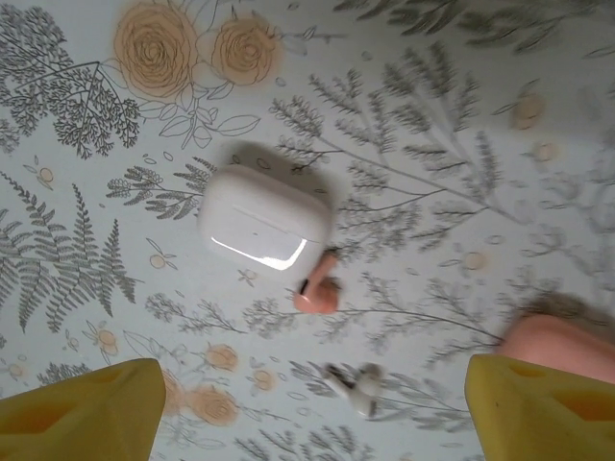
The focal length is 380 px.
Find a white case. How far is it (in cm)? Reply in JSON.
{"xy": [264, 223], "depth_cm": 16.3}
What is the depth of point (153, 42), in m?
0.166
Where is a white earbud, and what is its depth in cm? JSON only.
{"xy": [354, 389], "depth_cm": 20.5}
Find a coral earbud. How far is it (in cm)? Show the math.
Pixel: (318, 287)
Opposite edges: (317, 263), (317, 313)
Span in pixels = 313 − 263 = 50 px
Actual span ≈ 2.5 cm
Depth = focal length × actual span / span in pixels = 380 × 2.5 / 50 = 19.0 cm
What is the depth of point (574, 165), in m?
0.154
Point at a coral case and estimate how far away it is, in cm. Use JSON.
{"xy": [558, 336], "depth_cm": 16.1}
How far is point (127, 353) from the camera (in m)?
0.226
